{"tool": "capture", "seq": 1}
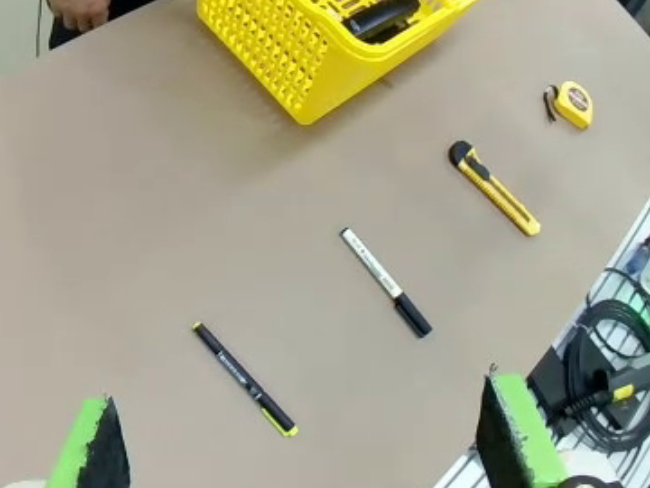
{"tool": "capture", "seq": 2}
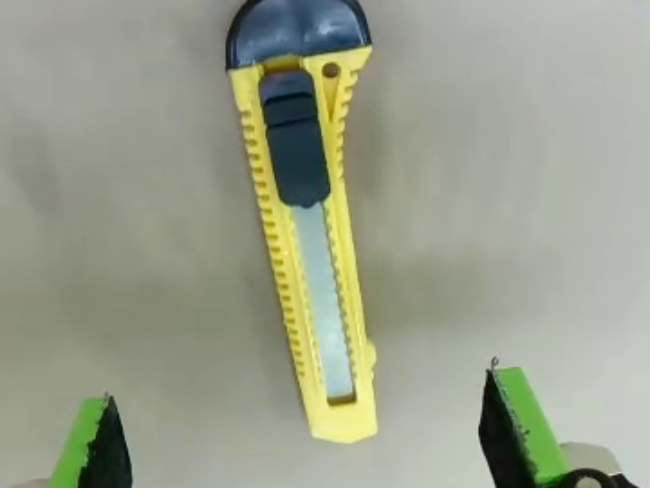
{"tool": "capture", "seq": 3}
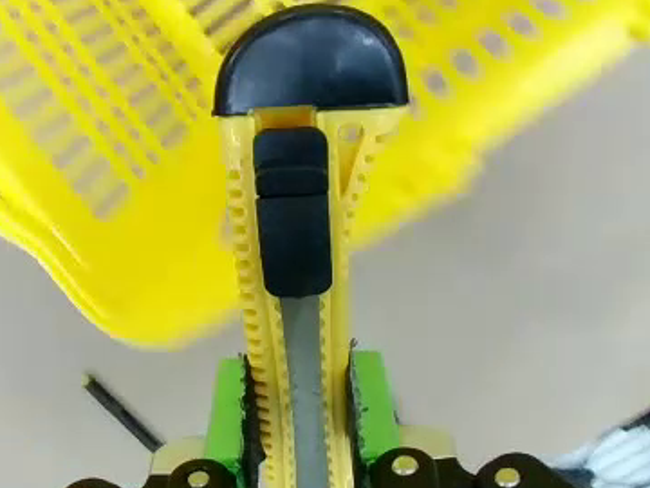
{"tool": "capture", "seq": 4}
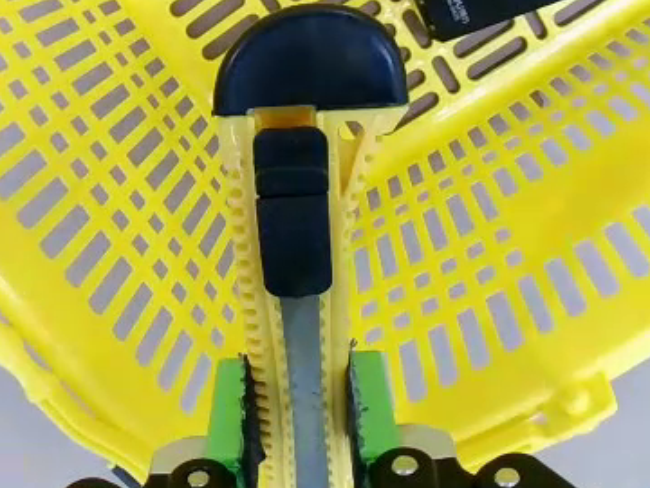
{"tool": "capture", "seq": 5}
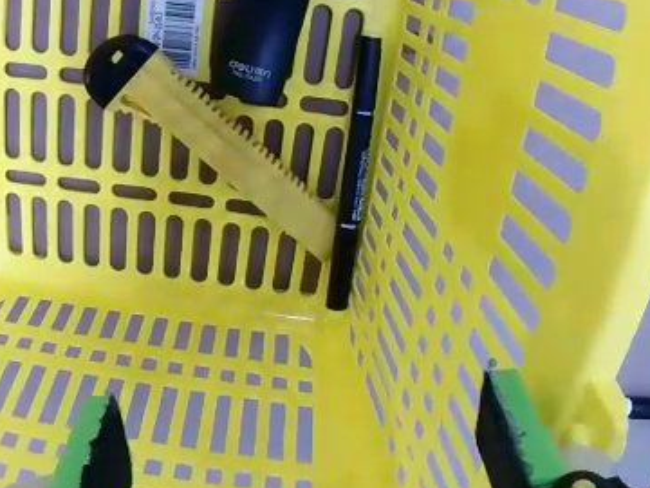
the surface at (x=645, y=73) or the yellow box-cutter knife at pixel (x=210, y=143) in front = The surface at (x=645, y=73).
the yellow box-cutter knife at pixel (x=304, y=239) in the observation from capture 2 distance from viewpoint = 18.5cm.
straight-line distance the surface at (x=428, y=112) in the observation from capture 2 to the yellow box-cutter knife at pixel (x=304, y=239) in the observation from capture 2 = 5.0cm.
